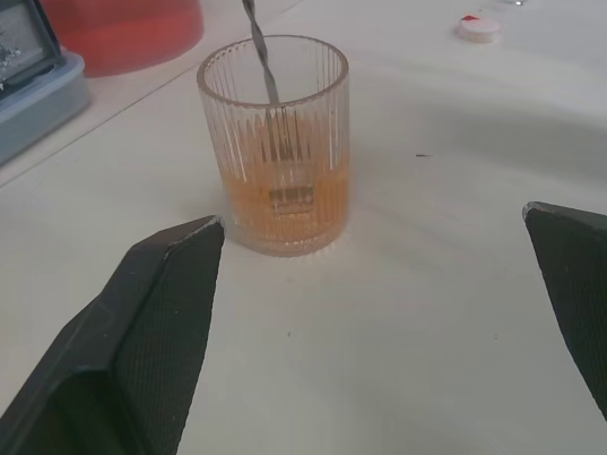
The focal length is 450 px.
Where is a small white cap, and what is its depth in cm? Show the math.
Pixel: (474, 29)
Edge pixels: (459, 26), (497, 32)
Apparent size = √((497 - 459)² + (32 - 26)²) = 38 px
Real size ≈ 3.5 cm
Distance from the camera = focal length × real size / apparent size = 450 × 3.5 / 38 = 41.4 cm
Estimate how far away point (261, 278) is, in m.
0.225
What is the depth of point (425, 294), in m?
0.211
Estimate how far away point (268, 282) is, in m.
0.223
